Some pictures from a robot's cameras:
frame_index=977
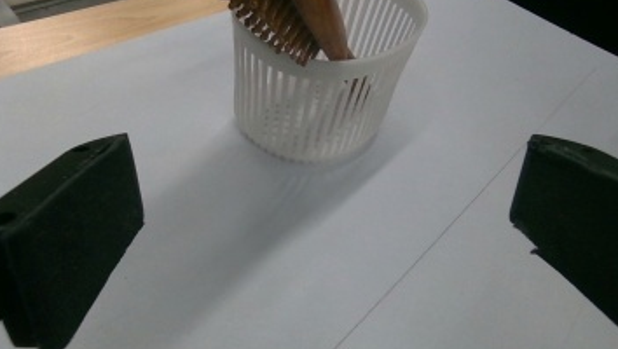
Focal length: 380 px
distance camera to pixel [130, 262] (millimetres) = 208
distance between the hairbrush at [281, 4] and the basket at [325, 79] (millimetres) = 55
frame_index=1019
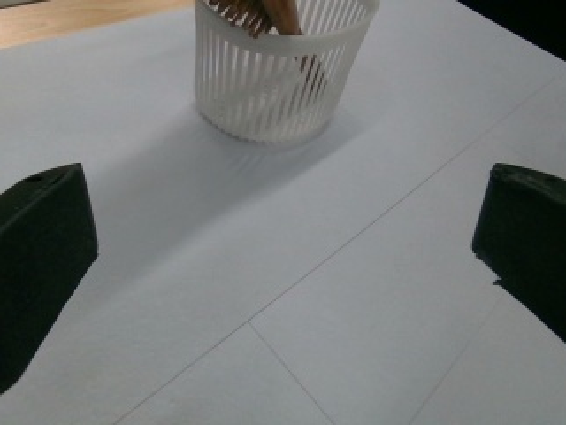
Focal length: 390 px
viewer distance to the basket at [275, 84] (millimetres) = 249
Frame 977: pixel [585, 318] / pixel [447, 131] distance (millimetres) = 167
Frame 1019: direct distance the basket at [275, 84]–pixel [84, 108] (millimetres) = 148
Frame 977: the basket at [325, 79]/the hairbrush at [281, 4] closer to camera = hairbrush
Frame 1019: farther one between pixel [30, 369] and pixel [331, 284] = pixel [331, 284]
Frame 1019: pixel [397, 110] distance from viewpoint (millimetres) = 367
